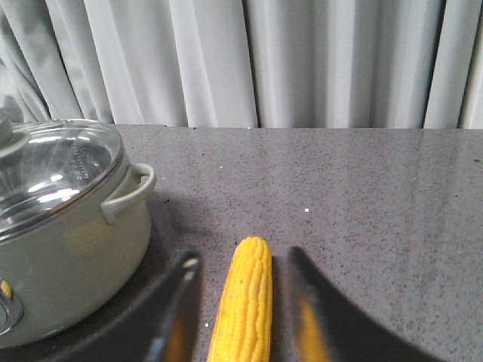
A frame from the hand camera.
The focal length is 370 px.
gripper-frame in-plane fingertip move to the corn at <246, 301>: right: 3 millimetres, down: 146 millimetres
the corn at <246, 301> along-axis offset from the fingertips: 163 millimetres
